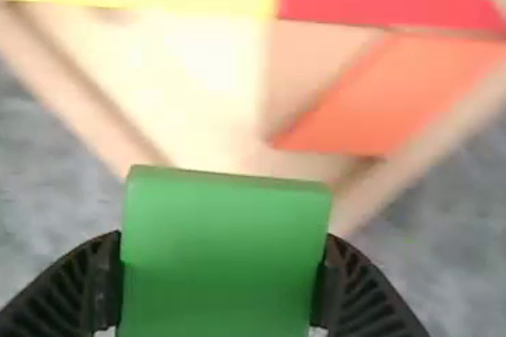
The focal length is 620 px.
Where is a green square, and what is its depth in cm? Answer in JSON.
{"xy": [222, 251], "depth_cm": 11.8}
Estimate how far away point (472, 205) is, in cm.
20.6
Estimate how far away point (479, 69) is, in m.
0.184
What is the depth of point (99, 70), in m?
0.184
